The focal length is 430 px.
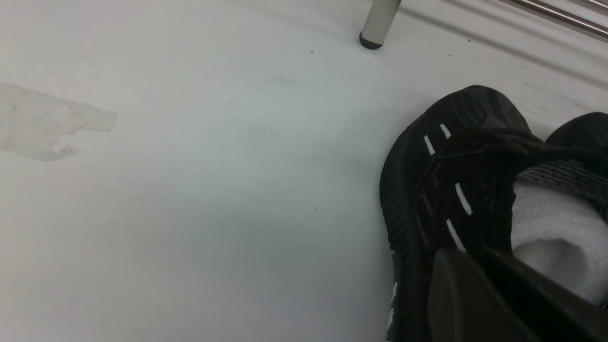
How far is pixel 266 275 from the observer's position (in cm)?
21.2

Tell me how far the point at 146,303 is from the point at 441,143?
169 mm

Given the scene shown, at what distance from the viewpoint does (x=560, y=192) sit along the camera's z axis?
178 mm

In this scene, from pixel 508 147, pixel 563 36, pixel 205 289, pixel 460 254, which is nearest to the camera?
pixel 460 254

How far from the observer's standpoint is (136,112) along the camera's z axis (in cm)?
25.6

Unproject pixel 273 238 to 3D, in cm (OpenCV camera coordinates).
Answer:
(-1.7, 3.3, 22.7)

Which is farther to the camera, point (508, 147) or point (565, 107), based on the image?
point (565, 107)

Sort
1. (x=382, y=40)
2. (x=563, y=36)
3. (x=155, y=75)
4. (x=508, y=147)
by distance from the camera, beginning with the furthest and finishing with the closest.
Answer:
(x=563, y=36)
(x=382, y=40)
(x=155, y=75)
(x=508, y=147)

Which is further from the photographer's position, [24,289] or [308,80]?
[308,80]

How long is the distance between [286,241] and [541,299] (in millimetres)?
149

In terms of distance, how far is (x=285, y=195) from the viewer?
24.7cm

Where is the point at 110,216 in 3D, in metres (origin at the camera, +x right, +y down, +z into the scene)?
(-0.095, 0.020, 0.210)

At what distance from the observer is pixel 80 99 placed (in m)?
0.251

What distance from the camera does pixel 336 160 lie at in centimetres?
27.6

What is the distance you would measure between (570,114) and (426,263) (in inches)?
11.44

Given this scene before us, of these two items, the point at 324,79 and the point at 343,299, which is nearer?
the point at 343,299

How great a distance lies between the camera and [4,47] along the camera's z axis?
0.858ft

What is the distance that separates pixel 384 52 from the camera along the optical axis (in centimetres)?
37.4

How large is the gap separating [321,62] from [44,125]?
7.76 inches

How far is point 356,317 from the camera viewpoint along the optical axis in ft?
0.693

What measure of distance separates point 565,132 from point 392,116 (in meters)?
0.122

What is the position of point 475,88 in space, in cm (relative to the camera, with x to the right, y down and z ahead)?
(11.4, -5.9, 28.9)

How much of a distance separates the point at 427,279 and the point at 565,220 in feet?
0.198
